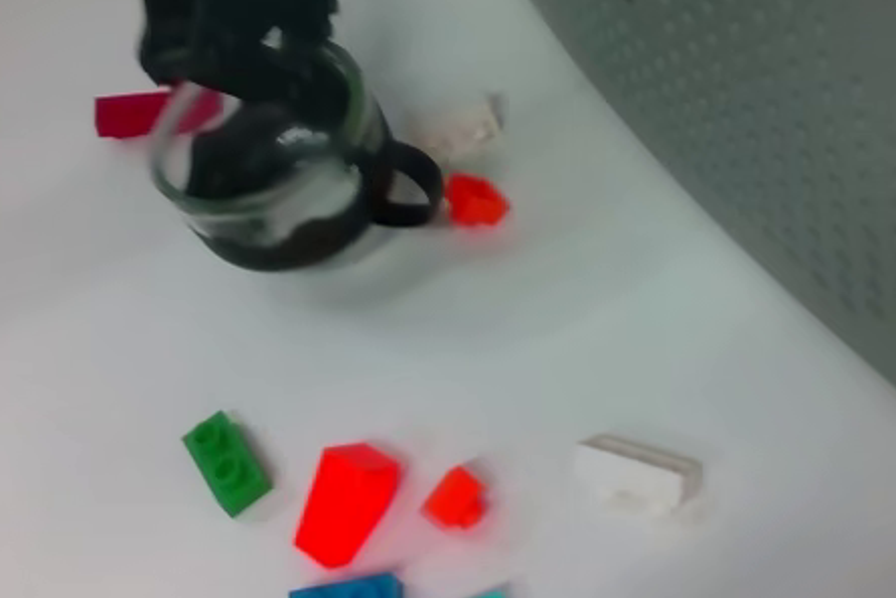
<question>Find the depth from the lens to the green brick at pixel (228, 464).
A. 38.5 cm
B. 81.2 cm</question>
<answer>A</answer>
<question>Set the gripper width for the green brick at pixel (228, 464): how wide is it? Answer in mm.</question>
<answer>15 mm.</answer>
